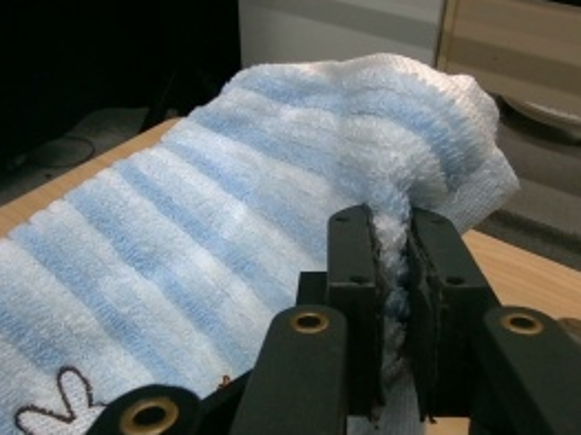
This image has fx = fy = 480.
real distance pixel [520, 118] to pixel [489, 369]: 202.6 cm
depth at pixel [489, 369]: 6.4 cm
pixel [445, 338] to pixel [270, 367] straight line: 3.1 cm
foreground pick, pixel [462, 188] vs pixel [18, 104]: pixel [462, 188]
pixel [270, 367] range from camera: 6.1 cm
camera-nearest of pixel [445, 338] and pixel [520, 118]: pixel [445, 338]
